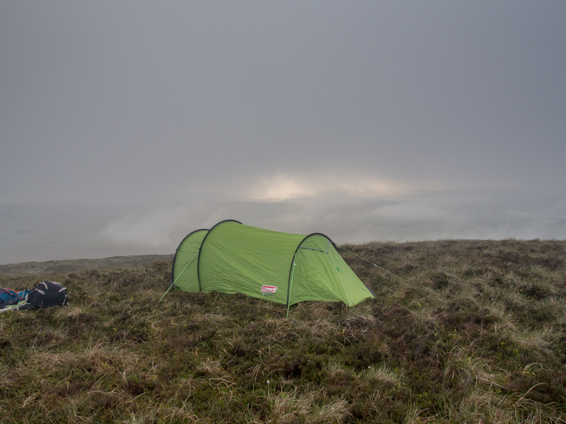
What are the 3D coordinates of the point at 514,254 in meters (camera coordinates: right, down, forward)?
(10.60, 1.93, 14.27)

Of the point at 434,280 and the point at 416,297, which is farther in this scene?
the point at 434,280

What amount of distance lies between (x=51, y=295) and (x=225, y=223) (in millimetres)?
5177

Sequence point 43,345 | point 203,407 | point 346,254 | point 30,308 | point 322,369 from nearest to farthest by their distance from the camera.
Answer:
point 203,407
point 322,369
point 43,345
point 30,308
point 346,254

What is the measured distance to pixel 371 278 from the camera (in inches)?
446

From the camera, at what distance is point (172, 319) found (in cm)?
736

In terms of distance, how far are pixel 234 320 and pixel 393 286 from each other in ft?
18.2

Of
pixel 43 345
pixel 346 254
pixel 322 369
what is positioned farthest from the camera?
pixel 346 254

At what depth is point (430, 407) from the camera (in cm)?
418

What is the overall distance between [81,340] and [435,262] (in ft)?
42.6

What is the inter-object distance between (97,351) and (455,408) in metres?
5.59

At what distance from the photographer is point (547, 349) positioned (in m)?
5.68

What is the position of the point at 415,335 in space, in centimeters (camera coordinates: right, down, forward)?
(263, 245, 618)

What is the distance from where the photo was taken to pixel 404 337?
6.07 m

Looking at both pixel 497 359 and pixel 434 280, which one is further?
pixel 434 280

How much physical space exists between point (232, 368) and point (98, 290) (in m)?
7.29

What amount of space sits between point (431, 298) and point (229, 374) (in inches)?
240

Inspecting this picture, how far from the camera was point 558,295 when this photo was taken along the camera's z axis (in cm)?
875

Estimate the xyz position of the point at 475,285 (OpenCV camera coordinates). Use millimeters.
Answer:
(6061, 2330, 9836)

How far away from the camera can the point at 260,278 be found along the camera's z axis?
9.16 metres

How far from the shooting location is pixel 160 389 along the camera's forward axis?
452 cm

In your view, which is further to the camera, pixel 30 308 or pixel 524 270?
pixel 524 270

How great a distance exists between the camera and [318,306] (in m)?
7.97
